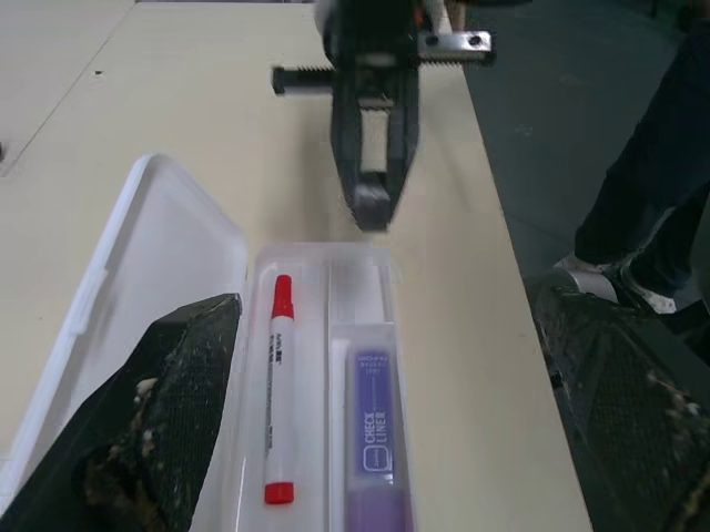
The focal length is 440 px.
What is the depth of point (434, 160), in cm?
35.0
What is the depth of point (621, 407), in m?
0.071
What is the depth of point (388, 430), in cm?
21.6
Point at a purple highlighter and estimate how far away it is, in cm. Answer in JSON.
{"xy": [375, 503], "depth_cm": 19.7}
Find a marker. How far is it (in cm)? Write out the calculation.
Position in the image: (282, 344)
Edges: (278, 503), (283, 275)
Span in the image = sqrt((283 - 278)^2 + (503 - 275)^2) = 228 px
True span ≈ 12.7 cm
Distance = focal length * true span / span in the image = 440 * 12.7 / 228 = 24.5 cm
